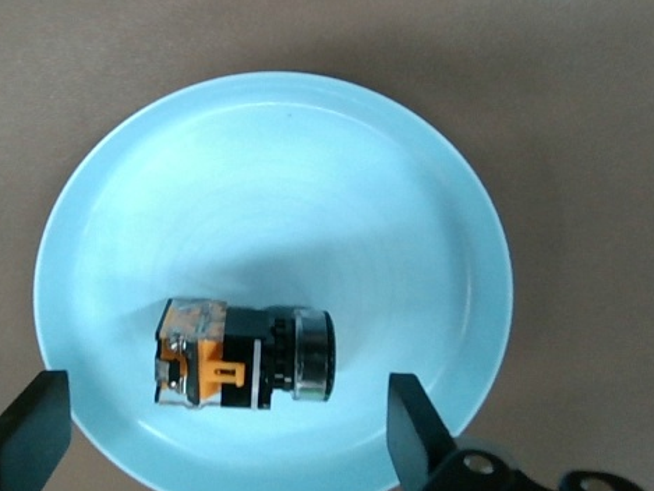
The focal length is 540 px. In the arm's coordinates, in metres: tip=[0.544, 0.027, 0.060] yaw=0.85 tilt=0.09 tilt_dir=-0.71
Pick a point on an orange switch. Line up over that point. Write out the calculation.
Orange switch: pixel (237, 354)
Spot straight below the gripper: (233, 355)
Gap right in the image ≈ 0.001 m
Gap up in the image ≈ 0.000 m
Image right, in the arm's axes = (cos(yaw), sin(yaw)) = (cos(0.85), sin(0.85)) = (0.660, 0.751)
Image up, in the arm's axes = (-sin(yaw), cos(yaw)) = (-0.751, 0.660)
Move = gap right × image right + gap up × image up = 0.001 × (0.660, 0.751) + 0.000 × (-0.751, 0.660) = (0.001, 0.001) m
Target = tip + move = (0.544, 0.027) + (0.001, 0.001) = (0.545, 0.028) m
Distance to move = √(0.001² + 0.001²) = 0.001 m
Lined up already (within 0.02 m)? 0.001 < 0.02, so yes
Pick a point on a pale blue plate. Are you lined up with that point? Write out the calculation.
Pale blue plate: pixel (272, 194)
Spot straight below the gripper: (233, 355)
Gap right in the image ≈ 0.016 m
Gap up in the image ≈ 0.054 m
Image right, in the arm's axes = (cos(yaw), sin(yaw)) = (cos(0.85), sin(0.85)) = (0.660, 0.751)
Image up, in the arm's axes = (-sin(yaw), cos(yaw)) = (-0.751, 0.660)
Move = gap right × image right + gap up × image up = 0.016 × (0.660, 0.751) + 0.054 × (-0.751, 0.660) = (-0.030, 0.048) m
Target = tip + move = (0.544, 0.027) + (-0.030, 0.048) = (0.514, 0.075) m
Distance to move = √((-0.030)² + 0.048²) = 0.057 m
Lined up (within 0.02 m)? 0.057 ≥ 0.02, so no
